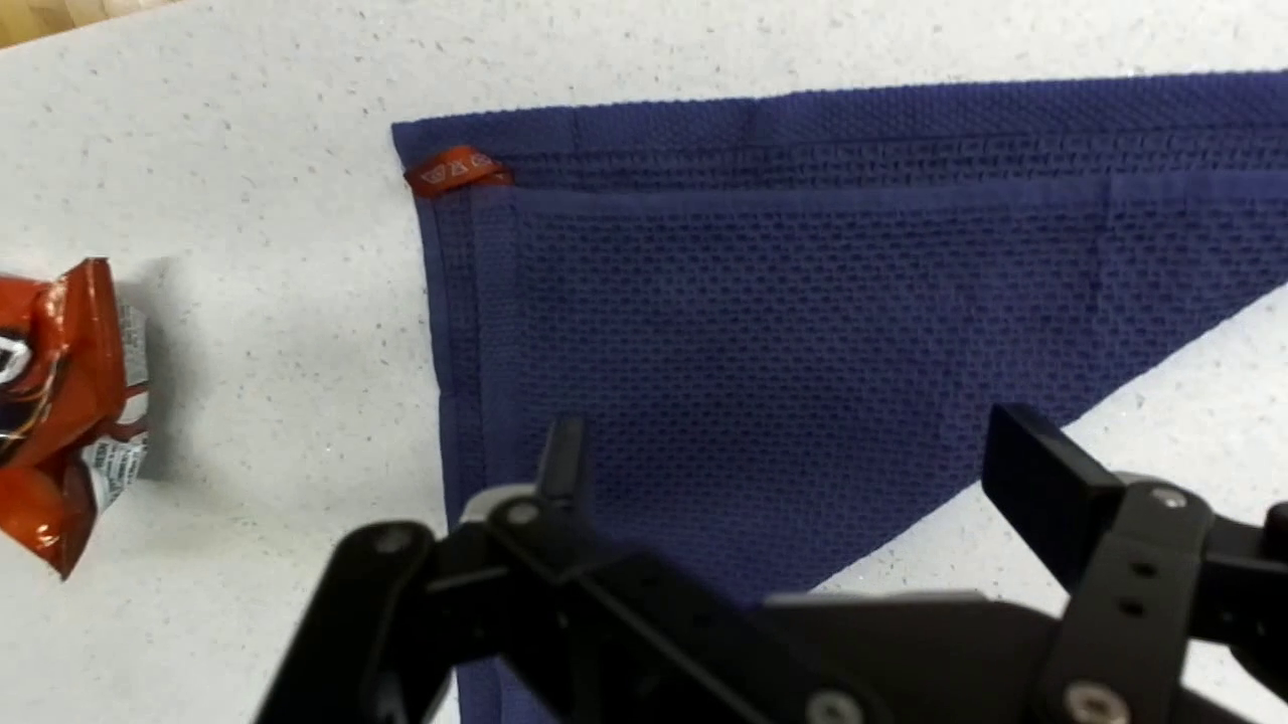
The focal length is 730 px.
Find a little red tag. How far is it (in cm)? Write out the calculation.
Position in the image: (457, 171)
Endpoints: (406, 179), (499, 162)
Apparent size = sqrt((499 - 406)**2 + (179 - 162)**2) = 95 px
True size ~ 3.4 cm
Distance = focal length * true size / apparent size = 730 * 3.4 / 95 = 26.1 cm
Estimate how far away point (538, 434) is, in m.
0.30
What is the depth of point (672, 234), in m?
0.27
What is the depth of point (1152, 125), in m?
0.24
